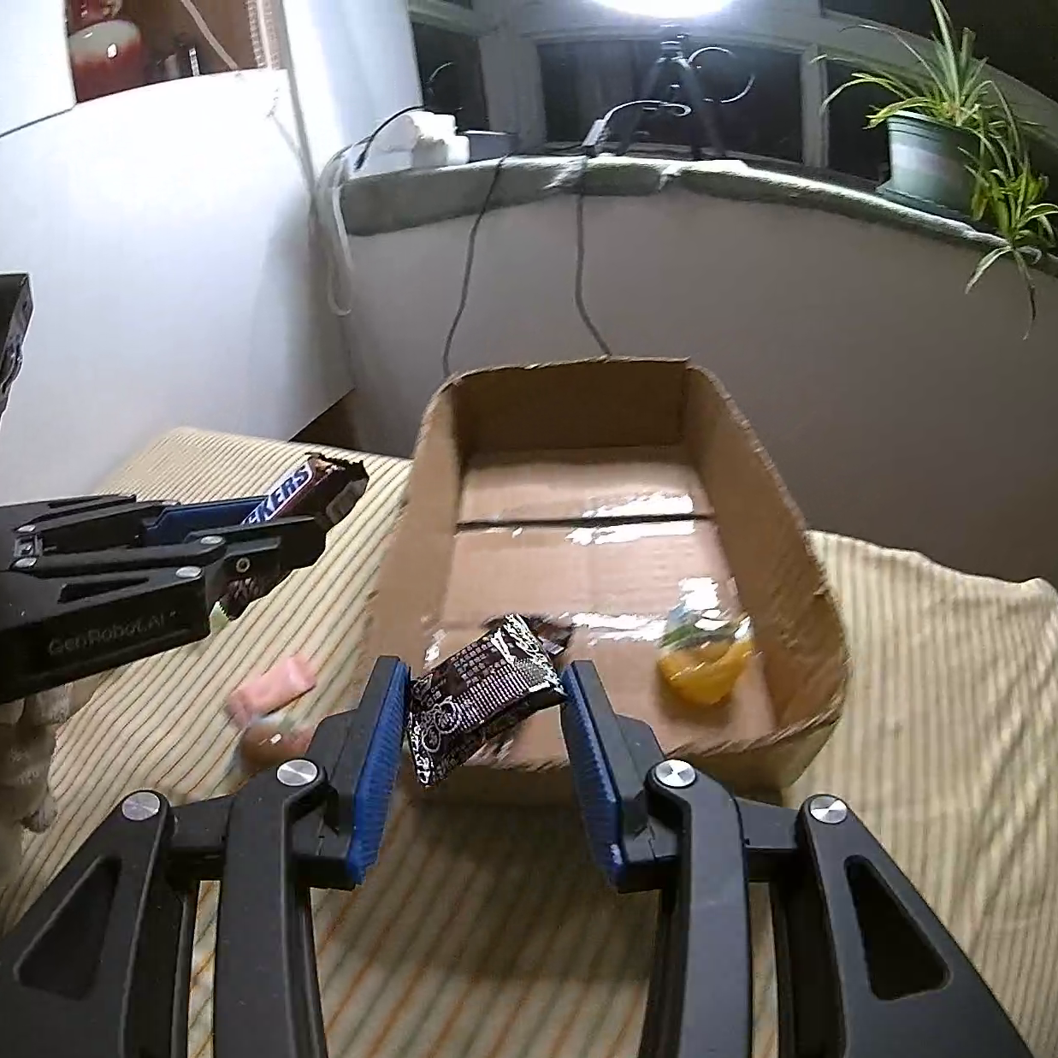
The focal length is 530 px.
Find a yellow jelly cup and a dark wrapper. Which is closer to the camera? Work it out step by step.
Yellow jelly cup: pixel (702, 672), depth ≈ 19.8 cm
Dark wrapper: pixel (484, 698), depth ≈ 11.5 cm
Compare the depths: 11.5 < 19.8
Answer: dark wrapper
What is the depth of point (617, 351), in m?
0.56
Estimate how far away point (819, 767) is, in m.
0.17
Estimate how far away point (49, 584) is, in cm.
10.1
